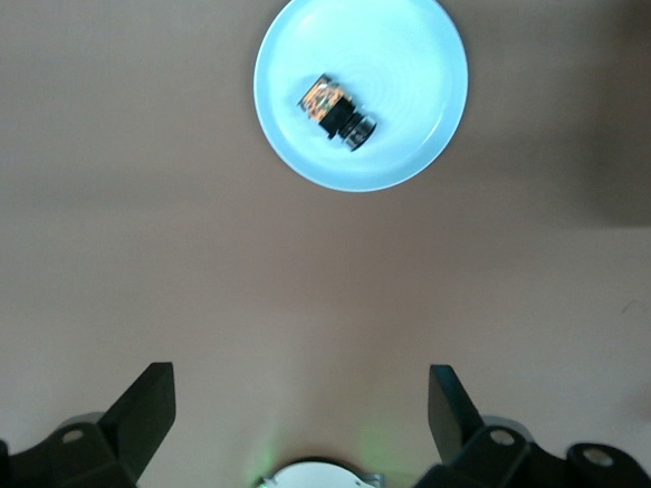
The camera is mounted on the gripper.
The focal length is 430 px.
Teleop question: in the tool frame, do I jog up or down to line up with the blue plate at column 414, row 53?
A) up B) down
A

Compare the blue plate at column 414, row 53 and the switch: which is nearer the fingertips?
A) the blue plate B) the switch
B

